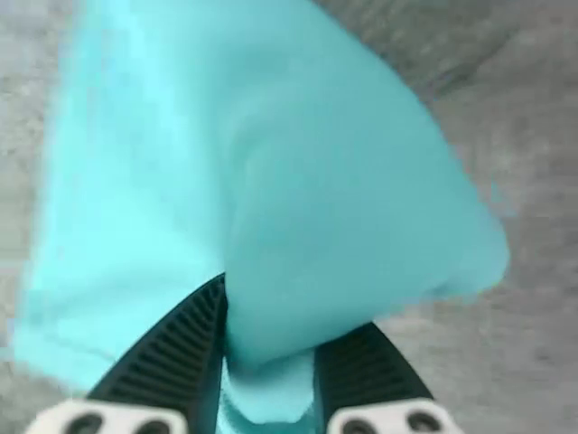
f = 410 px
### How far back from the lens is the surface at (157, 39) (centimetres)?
It's roughly 13.2 centimetres from the lens.

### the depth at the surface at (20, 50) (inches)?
5.8 inches from the camera.

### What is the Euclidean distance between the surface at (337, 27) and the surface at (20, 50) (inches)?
Approximately 4.5 inches.

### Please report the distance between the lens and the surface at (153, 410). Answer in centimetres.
I'd estimate 7.3 centimetres.

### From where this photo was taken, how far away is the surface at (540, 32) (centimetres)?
The camera is 13.4 centimetres from the surface at (540, 32).

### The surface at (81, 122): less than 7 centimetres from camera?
nope

